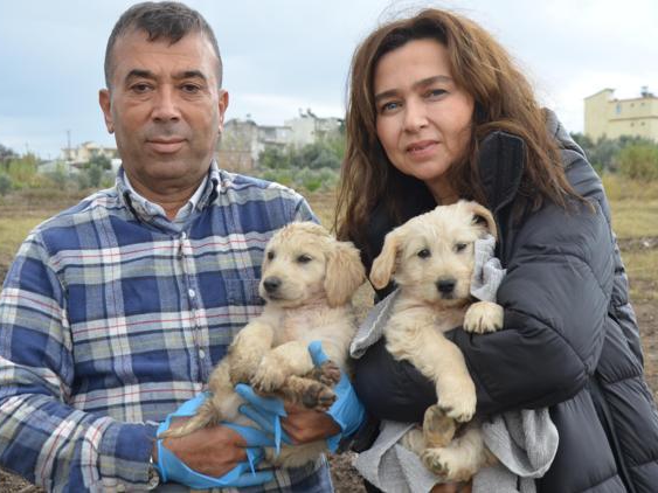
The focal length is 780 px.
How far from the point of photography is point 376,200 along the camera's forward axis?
4.12 metres

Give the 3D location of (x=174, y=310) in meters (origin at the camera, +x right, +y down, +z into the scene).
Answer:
(-0.71, 0.29, 3.54)

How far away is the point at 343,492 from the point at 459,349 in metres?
3.21

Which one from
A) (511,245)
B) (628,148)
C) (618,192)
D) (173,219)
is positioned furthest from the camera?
(628,148)

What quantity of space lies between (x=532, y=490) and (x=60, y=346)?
2.07m

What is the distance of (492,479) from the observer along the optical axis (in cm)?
312

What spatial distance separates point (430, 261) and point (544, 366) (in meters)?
0.87

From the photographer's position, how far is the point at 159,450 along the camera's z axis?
3.20 meters

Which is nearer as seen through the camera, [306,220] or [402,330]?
[402,330]

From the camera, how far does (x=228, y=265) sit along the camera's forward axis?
3.75 meters

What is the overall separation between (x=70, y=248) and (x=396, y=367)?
5.11 feet

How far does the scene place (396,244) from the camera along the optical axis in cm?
365

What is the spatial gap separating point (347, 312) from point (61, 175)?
118 ft

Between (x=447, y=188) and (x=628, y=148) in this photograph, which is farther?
(x=628, y=148)

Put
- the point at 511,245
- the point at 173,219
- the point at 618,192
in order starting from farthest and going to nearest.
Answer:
the point at 618,192 → the point at 173,219 → the point at 511,245

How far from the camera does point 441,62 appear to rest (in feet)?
11.6

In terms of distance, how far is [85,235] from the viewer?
139 inches

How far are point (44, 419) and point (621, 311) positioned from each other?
2.42 m

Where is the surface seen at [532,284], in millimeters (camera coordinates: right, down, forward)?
(740, 138, 2838)

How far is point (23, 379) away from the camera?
3.21 metres

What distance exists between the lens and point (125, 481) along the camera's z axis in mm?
3206

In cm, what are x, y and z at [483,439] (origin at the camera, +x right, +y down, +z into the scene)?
(63, 79, 316)

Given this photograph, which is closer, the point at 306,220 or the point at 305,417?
the point at 305,417
